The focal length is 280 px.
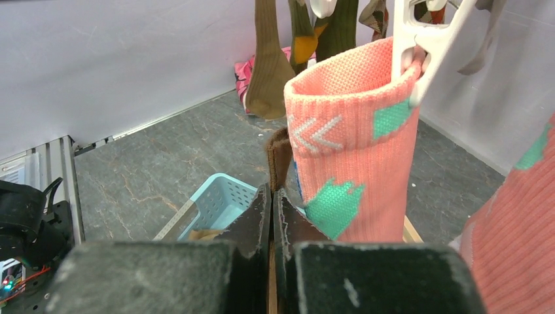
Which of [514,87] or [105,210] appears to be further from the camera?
[105,210]

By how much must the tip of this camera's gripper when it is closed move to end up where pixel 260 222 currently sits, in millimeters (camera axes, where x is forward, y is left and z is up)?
(-57, 3, -4)

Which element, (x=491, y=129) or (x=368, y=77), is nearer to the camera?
(x=368, y=77)

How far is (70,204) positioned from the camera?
544 millimetres

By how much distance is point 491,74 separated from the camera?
49.0cm

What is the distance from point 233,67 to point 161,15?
0.760 ft

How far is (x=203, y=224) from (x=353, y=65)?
401 millimetres

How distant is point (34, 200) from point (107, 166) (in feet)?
0.656

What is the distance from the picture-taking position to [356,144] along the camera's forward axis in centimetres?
11.2

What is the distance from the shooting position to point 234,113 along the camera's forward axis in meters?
0.688

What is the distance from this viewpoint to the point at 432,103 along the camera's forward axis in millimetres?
606

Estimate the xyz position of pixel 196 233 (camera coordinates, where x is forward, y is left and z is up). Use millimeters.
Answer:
(443, 126, -118)

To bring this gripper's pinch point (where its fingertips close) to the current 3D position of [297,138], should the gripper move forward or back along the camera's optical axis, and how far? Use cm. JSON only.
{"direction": "back", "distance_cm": 3.6}

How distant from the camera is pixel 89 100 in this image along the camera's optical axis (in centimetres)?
65.7

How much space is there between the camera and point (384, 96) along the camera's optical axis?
0.102 metres

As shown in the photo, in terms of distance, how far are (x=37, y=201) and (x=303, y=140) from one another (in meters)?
0.477

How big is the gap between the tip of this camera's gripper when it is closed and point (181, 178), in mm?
460

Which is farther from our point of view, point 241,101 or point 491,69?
point 241,101

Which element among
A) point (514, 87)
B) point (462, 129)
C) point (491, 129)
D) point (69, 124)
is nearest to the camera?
point (514, 87)

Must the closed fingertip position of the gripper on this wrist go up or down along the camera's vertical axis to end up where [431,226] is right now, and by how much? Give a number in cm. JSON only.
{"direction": "down", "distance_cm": 9.5}

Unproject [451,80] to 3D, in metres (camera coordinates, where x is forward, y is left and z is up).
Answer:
(0.554, -0.345, 0.152)

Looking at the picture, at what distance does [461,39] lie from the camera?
50.7 centimetres

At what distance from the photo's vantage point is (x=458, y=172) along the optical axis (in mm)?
529

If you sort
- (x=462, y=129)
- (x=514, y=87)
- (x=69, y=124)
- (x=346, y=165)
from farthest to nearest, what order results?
(x=69, y=124), (x=462, y=129), (x=514, y=87), (x=346, y=165)

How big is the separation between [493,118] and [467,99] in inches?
2.22

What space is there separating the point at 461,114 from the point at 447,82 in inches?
2.78

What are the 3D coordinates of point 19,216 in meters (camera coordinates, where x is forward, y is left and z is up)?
(0.384, 0.350, -0.080)
